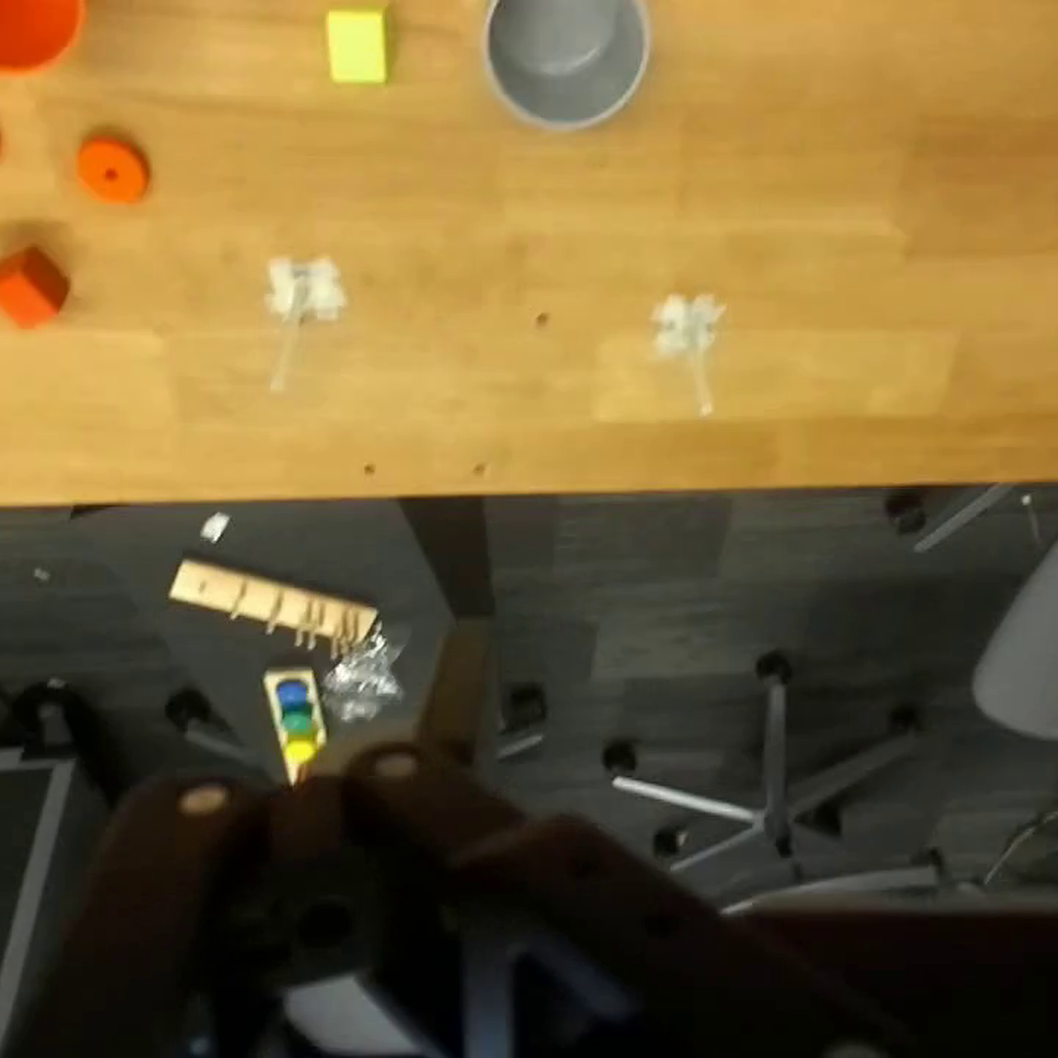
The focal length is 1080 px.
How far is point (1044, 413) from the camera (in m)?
0.83
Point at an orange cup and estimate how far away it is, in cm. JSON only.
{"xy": [24, 46], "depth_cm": 51.1}
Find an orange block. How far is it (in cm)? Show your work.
Pixel: (24, 281)
Endpoints: (3, 312), (53, 262)
Size in the image = √((53 - 3)² + (312 - 262)²) = 71 px
True size ≈ 4.1 cm
Distance = focal length × true size / size in the image = 1080 × 4.1 / 71 = 62.4 cm
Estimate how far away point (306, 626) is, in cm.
120.6
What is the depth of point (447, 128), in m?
0.62
